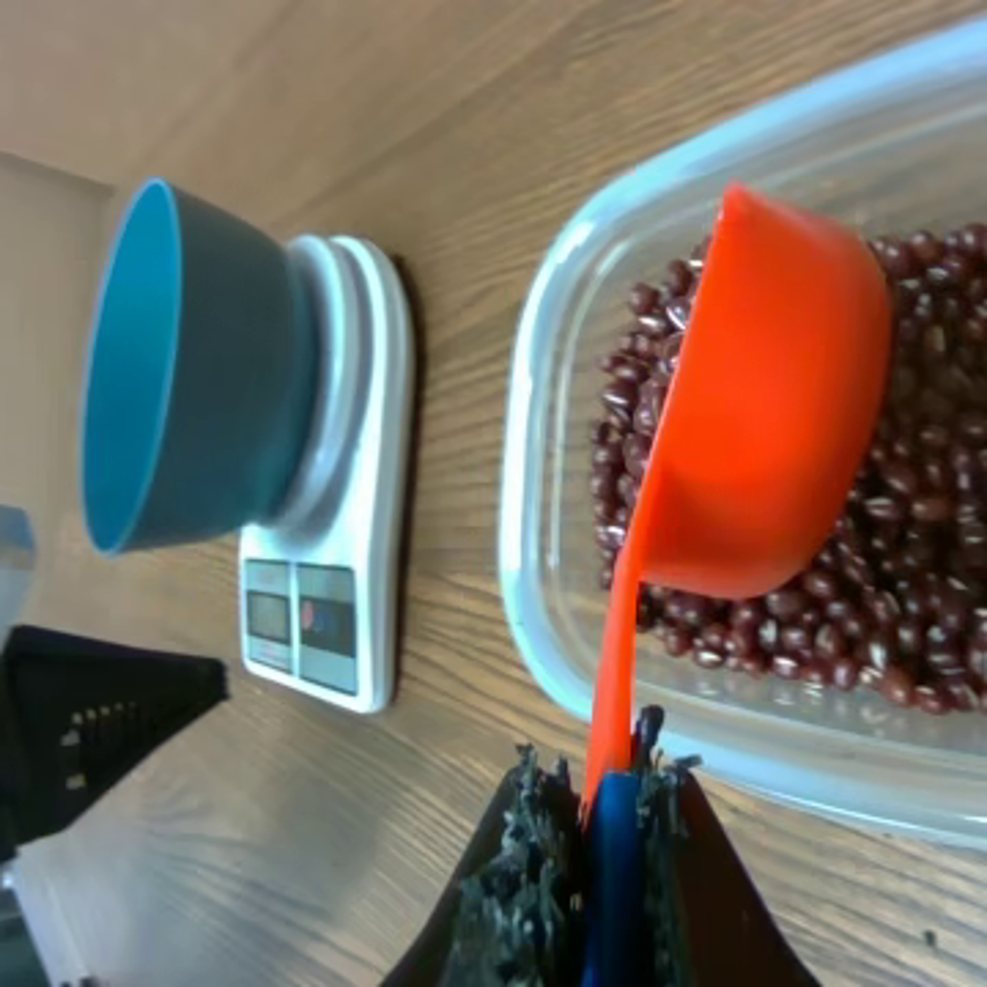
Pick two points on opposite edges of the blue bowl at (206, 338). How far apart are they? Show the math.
True size ≈ 13.8 cm
Edge pixels: (184, 541), (219, 208)
Apparent size = √((219 - 184)² + (541 - 208)²) = 335 px
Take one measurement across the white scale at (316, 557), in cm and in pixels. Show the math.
True size ≈ 21.1 cm
Edge pixels: (311, 694), (341, 237)
Apparent size = √((341 - 311)² + (694 - 237)²) = 458 px
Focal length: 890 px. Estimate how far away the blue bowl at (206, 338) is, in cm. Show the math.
Depth = focal length × true size / apparent size = 890 × 13.8 / 335 = 36.7 cm
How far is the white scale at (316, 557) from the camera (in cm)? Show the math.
Depth = focal length × true size / apparent size = 890 × 21.1 / 458 = 41.0 cm
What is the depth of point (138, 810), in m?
0.654
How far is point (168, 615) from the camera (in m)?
0.654
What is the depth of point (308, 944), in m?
0.422
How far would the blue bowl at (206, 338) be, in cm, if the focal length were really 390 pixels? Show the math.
Depth = focal length × true size / apparent size = 390 × 13.8 / 335 = 16.1 cm
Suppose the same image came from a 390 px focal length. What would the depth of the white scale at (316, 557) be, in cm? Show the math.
Depth = focal length × true size / apparent size = 390 × 21.1 / 458 = 18.0 cm
